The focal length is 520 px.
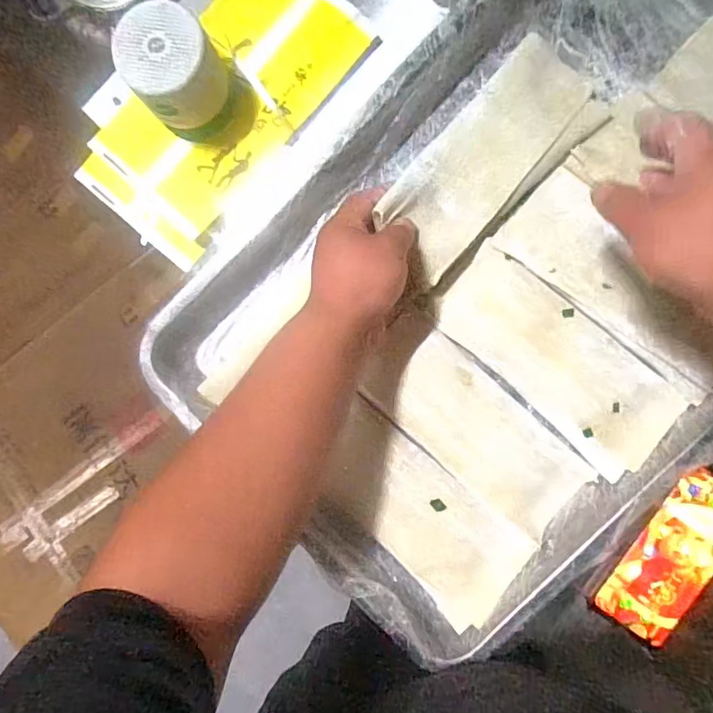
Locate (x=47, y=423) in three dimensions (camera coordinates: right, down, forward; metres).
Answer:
(-0.852, 0.184, 1.421)

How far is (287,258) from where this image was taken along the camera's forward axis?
0.476 m

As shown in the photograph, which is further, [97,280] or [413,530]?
[97,280]

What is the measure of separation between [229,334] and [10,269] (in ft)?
4.002

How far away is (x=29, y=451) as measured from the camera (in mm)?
1400

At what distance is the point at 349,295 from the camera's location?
1.177ft

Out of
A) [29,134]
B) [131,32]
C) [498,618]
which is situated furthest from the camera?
[29,134]

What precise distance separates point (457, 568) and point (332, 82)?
0.448 metres

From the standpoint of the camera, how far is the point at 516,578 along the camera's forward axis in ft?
1.466

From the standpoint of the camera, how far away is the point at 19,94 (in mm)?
1246

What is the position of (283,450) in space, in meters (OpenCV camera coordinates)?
(-0.046, 0.060, 0.328)

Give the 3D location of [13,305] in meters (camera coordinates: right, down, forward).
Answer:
(-0.906, -0.135, 1.362)

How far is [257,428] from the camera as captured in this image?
32.5 cm

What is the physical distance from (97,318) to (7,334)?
232 millimetres

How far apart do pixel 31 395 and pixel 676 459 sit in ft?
4.921

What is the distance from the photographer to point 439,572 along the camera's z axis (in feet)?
1.483

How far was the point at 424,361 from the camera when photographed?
1.478ft

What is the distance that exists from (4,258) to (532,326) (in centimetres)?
144.5

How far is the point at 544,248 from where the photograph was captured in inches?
17.69

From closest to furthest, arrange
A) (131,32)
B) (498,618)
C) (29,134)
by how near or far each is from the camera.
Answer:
1. (131,32)
2. (498,618)
3. (29,134)

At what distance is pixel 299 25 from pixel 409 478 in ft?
1.350

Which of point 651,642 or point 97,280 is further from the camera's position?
point 97,280
